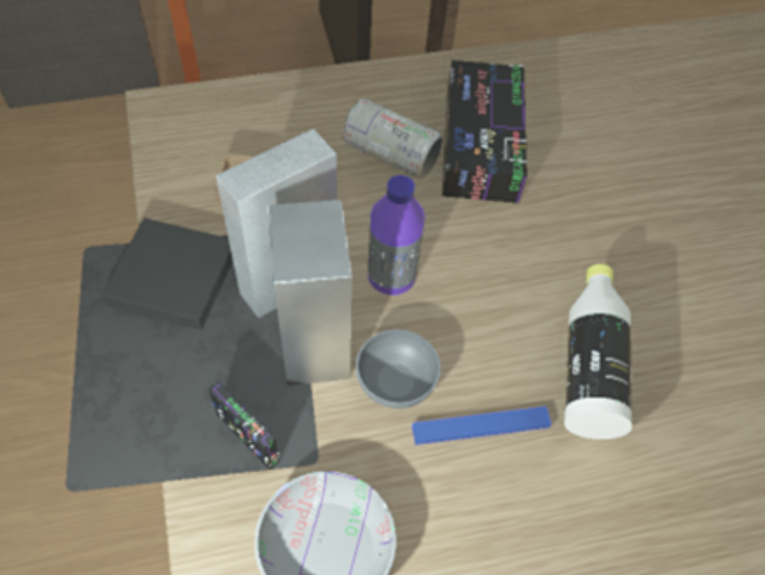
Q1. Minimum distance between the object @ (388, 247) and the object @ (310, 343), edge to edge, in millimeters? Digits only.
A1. 54

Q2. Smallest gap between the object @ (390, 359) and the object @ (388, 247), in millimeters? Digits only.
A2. 71

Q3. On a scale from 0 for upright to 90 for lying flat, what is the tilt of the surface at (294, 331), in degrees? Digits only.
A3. 0

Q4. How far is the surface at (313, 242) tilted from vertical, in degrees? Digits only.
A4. 90

